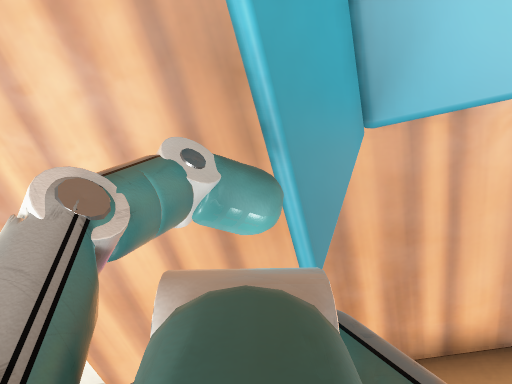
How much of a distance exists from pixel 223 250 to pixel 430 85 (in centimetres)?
17.6

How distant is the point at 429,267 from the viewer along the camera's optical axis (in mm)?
343

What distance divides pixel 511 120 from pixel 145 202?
0.820ft

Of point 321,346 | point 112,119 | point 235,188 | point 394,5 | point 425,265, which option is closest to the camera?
point 321,346

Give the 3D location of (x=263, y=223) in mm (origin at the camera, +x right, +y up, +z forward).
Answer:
(2, -8, 119)

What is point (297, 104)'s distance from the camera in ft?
0.485

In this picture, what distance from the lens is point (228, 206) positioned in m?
0.113

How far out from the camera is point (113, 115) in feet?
0.878

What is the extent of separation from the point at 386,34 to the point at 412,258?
6.96 inches

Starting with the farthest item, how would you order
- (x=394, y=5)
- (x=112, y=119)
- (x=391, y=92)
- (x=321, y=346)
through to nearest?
(x=112, y=119)
(x=391, y=92)
(x=394, y=5)
(x=321, y=346)

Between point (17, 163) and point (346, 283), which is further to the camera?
point (346, 283)

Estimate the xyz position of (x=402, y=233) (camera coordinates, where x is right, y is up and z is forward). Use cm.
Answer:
(10.2, -2.9, 32.2)

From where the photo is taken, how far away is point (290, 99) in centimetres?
14.2

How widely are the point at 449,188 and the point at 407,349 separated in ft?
0.573

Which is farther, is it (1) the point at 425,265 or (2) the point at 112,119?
(1) the point at 425,265

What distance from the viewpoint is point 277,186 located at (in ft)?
0.397

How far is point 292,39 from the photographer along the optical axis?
0.142 m

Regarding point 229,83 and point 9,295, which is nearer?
point 9,295

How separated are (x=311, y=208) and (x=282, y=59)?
2.14 inches

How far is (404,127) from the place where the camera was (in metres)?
0.272

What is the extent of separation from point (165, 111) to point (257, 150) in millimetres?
59

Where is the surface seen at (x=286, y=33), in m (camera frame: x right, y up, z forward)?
(0.009, 0.047, 0.138)

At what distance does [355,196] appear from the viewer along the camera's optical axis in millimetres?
303
